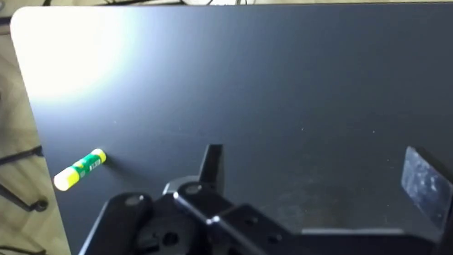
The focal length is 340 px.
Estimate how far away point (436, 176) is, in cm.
13.3
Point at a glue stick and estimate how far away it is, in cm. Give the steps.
Pixel: (80, 169)
Opposite edges: (56, 187), (103, 151)
Size in pixels = √((103 - 56)² + (187 - 151)²) = 59 px
True size ≈ 11.5 cm
Distance from the camera = focal length × true size / size in pixels = 340 × 11.5 / 59 = 66.3 cm
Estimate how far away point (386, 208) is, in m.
0.622
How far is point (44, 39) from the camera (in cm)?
64.8
